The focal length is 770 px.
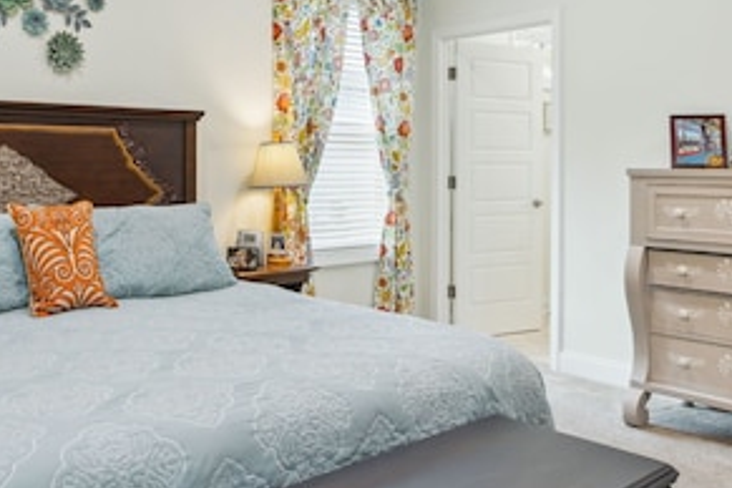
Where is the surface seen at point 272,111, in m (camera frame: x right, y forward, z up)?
(-0.55, 4.36, 0.77)

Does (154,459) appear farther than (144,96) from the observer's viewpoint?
No

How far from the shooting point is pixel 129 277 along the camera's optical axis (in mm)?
2995

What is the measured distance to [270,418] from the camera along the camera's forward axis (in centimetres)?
173

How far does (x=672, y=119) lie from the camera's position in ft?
13.3

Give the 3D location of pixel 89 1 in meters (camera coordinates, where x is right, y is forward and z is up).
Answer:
(-1.33, 3.51, 1.17)

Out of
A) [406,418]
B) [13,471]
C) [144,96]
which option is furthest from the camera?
[144,96]

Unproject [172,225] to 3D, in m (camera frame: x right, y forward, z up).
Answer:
(-0.84, 3.24, 0.08)

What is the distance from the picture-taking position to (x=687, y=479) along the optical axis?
3.23 meters

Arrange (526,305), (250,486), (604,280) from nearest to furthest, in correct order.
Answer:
(250,486), (604,280), (526,305)

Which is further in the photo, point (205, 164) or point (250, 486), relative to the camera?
point (205, 164)

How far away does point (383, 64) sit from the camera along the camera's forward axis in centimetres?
493

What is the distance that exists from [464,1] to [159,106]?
86.3 inches

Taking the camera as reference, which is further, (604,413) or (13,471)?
(604,413)

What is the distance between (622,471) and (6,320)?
1.91 meters

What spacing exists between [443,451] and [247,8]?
9.84 ft

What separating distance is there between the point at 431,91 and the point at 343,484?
3.85m

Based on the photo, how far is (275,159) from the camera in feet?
13.4

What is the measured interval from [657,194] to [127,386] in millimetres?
2700

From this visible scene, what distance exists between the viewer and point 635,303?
3.76 meters

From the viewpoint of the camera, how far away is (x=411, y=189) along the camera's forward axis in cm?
520

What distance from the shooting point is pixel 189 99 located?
3.96 metres

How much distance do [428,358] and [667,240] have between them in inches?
74.0
